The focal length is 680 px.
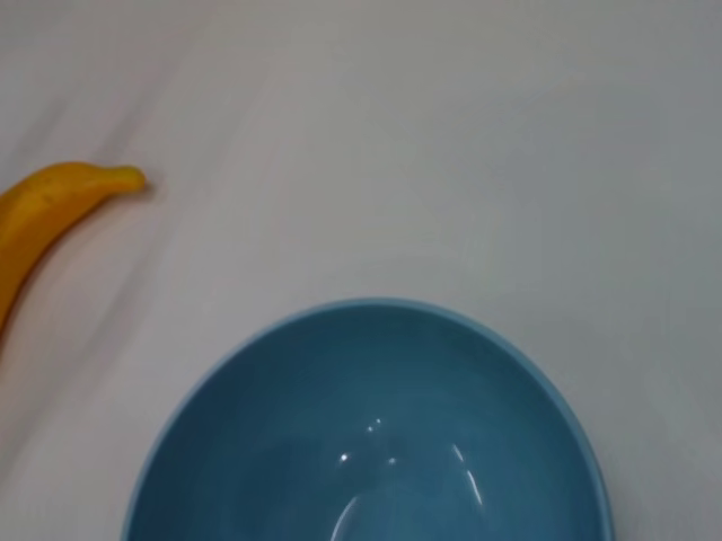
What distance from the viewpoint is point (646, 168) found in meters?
0.281

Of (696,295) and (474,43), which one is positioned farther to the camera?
(474,43)

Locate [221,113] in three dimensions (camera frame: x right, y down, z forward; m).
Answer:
(-0.081, -0.088, 0.378)

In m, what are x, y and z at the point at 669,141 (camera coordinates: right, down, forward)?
(0.124, -0.054, 0.284)

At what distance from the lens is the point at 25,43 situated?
0.475m

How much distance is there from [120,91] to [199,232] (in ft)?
0.431

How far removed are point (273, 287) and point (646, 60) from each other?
19.5cm

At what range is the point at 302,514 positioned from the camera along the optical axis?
9.77 inches

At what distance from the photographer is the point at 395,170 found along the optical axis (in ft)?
1.056

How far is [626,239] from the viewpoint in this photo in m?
0.271

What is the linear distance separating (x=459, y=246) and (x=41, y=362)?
0.211 metres

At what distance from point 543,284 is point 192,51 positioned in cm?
26.2

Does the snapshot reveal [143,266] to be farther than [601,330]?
Yes

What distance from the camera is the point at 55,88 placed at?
43.7 centimetres

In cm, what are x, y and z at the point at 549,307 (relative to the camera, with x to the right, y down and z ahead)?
(7.1, 1.4, 26.9)

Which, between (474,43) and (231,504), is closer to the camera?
(231,504)

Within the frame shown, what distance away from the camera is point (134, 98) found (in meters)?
0.409

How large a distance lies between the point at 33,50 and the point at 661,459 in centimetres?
45.6

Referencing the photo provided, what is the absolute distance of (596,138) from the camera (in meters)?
0.295

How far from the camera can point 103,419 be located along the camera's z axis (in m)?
0.311

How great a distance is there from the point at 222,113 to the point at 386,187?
11.7 centimetres
